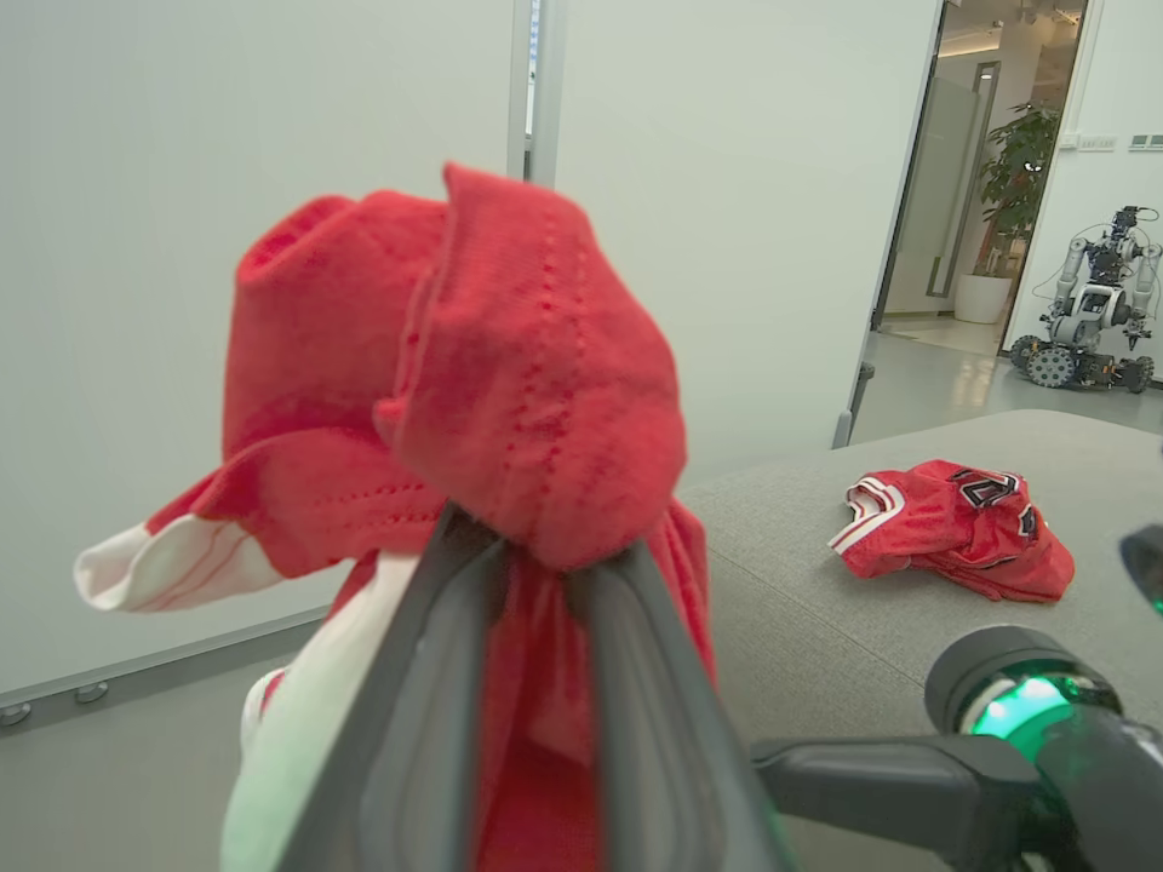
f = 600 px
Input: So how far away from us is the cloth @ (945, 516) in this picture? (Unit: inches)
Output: 19.4 inches
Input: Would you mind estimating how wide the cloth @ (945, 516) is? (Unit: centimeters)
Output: 9.7 centimeters
